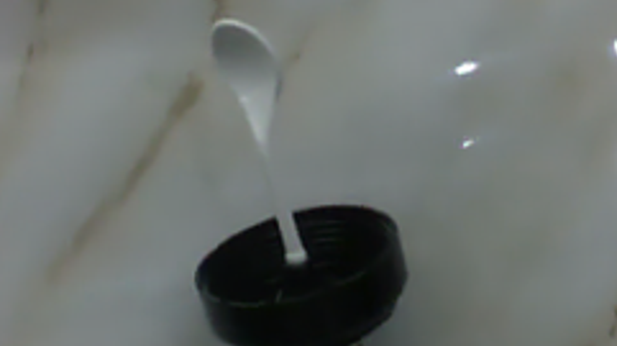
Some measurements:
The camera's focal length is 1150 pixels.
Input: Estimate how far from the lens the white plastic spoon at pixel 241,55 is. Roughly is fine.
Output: 0.34 m
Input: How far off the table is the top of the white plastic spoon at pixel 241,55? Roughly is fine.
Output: 0.07 m
